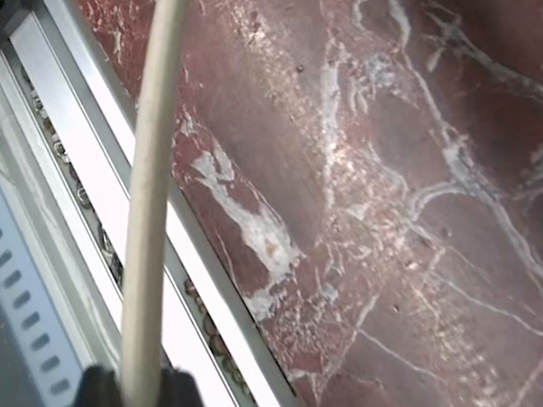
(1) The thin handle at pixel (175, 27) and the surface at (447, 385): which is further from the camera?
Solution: the surface at (447, 385)
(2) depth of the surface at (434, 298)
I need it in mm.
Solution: 202 millimeters
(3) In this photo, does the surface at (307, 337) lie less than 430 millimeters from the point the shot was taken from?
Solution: yep
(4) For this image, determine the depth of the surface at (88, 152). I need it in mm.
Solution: 246 millimeters
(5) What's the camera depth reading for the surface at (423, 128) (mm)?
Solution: 189 millimeters
